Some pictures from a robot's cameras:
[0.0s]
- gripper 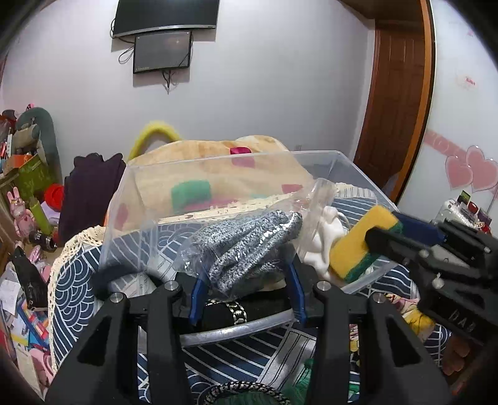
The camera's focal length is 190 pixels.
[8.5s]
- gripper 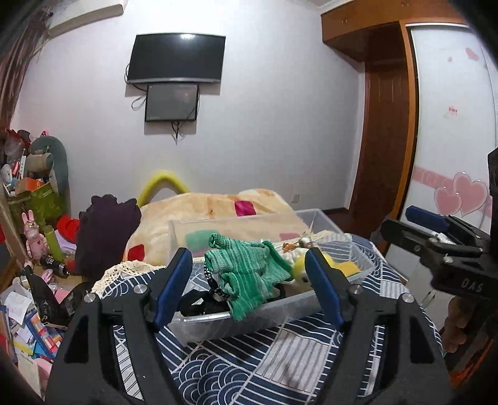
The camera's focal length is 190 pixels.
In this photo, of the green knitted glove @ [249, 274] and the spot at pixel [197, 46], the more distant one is the spot at pixel [197, 46].
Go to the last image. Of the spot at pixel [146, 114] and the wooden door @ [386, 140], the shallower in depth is the spot at pixel [146, 114].
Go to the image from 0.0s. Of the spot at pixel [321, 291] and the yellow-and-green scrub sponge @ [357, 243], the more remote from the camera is the yellow-and-green scrub sponge @ [357, 243].
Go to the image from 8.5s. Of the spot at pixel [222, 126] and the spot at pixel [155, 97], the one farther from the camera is the spot at pixel [222, 126].
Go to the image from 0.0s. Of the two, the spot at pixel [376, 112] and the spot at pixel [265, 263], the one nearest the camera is the spot at pixel [265, 263].
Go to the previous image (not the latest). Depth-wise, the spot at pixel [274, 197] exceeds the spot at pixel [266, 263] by 5.7 inches.
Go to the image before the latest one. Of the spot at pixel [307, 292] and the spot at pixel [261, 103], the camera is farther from the spot at pixel [261, 103].
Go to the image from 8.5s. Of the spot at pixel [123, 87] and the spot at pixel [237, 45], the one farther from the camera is the spot at pixel [237, 45].
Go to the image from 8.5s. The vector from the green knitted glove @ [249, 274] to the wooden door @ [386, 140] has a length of 88.3 inches.
